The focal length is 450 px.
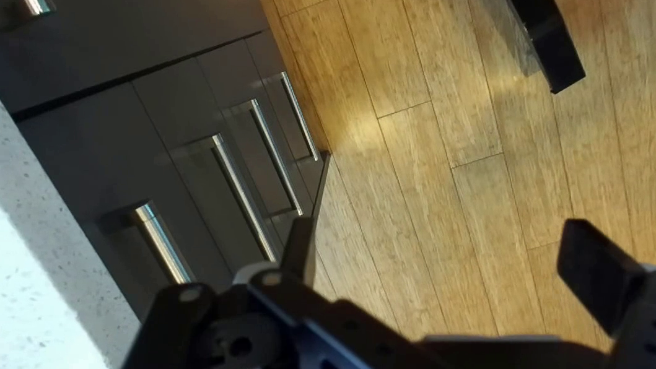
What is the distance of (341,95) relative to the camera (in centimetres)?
109.9

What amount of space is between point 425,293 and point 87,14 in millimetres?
1141

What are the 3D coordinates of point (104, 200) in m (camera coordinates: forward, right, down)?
(0.310, -0.148, 0.011)

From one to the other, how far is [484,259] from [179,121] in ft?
3.340

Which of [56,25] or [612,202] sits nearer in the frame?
[56,25]

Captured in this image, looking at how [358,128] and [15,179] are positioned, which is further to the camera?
[358,128]

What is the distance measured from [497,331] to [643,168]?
601 mm

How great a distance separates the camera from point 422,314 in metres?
1.323

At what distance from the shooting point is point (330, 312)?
9.4 cm

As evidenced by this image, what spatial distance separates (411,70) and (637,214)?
71.3 centimetres

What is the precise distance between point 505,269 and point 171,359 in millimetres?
1286

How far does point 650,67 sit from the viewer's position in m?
1.020

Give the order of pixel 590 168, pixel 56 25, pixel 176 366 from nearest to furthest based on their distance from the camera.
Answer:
pixel 176 366 → pixel 56 25 → pixel 590 168

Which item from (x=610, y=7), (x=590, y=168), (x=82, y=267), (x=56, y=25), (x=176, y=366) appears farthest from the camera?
(x=590, y=168)

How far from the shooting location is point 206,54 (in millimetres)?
560

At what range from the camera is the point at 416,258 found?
1.253 metres

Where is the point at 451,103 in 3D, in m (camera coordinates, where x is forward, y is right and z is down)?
(1.086, 0.299, -0.196)

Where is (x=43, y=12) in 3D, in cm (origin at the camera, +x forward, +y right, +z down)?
(25.3, -15.3, -9.3)

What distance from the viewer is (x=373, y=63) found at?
1.065 m

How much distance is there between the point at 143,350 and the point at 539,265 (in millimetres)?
1315

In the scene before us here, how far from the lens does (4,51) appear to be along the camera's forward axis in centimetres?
26.3

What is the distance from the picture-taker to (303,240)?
13.6 cm
